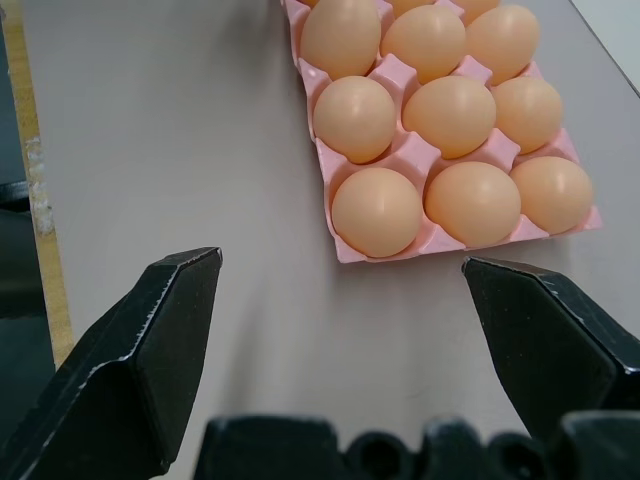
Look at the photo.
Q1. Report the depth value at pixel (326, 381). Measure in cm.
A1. 16.6 cm

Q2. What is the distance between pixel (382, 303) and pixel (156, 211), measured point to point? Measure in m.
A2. 0.115 m

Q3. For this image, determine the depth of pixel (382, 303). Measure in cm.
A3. 18.4 cm

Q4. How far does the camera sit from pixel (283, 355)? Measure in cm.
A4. 16.7 cm

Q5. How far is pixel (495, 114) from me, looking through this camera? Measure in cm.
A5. 19.1 cm

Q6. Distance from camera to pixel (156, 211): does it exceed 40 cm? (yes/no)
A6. no

